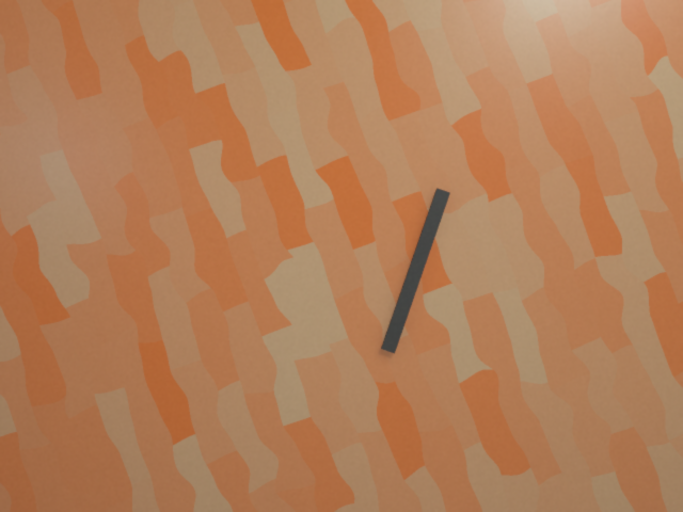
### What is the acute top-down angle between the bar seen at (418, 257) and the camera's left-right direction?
71 degrees

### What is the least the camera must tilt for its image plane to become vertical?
88 degrees

